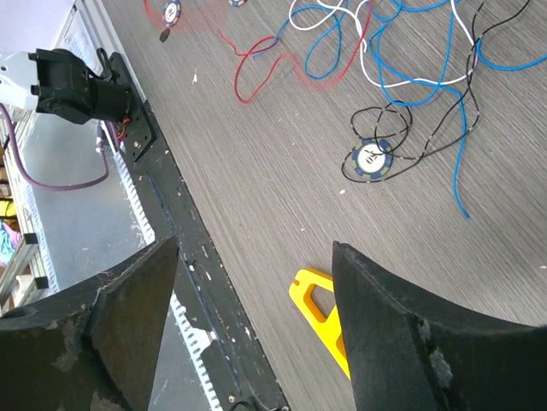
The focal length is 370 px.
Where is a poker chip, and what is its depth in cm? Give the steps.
Pixel: (370, 160)
Endpoints: (351, 160), (392, 160)
Size in pixels = 392 - 351 = 41 px
Physical size ~ 3.9 cm
Distance = focal length * physical size / size in pixels = 370 * 3.9 / 41 = 35.2 cm
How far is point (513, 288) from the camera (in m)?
0.283
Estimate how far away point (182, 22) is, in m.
0.534
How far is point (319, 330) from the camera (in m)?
0.373
